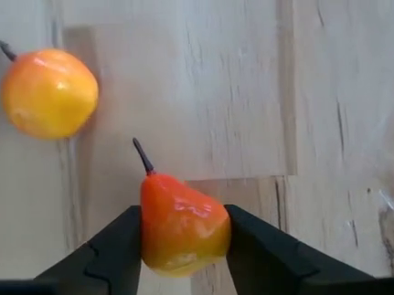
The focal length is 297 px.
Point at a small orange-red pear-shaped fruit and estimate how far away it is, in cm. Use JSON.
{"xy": [182, 224], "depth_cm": 8.9}
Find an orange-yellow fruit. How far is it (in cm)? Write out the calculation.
Pixel: (48, 92)
Endpoints: (40, 138), (51, 48)
Size in the image = sqrt((51 - 40)**2 + (138 - 48)**2) = 91 px
True size ~ 3.0 cm
Depth = focal length * true size / size in the image = 297 * 3.0 / 91 = 9.8 cm
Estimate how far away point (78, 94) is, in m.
0.098
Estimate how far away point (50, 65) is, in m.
0.093
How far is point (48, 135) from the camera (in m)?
0.100
